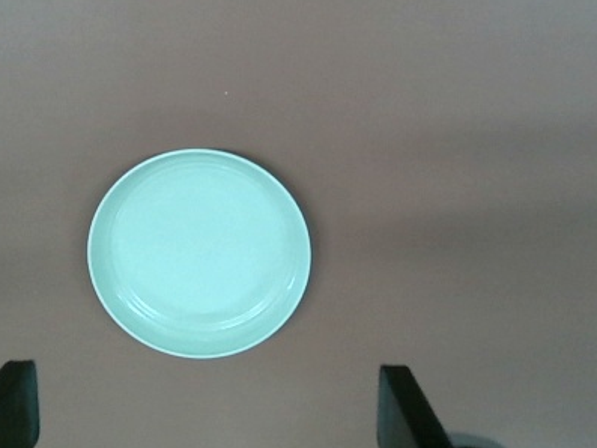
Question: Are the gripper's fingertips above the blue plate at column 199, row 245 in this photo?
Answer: No.

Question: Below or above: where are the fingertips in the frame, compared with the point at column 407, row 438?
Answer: The fingertips appear above the point at column 407, row 438 in the frame.

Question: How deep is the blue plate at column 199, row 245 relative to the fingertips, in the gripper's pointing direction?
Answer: Ignoring sideways offset, the blue plate at column 199, row 245 is ahead of the fingertips along the gripper's axis by 368 mm.

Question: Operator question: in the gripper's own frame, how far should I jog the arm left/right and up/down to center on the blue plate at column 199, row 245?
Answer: The sideways and vertical offset from the gripper's axis to the blue plate at column 199, row 245 is 34 mm to the left and 56 mm down.

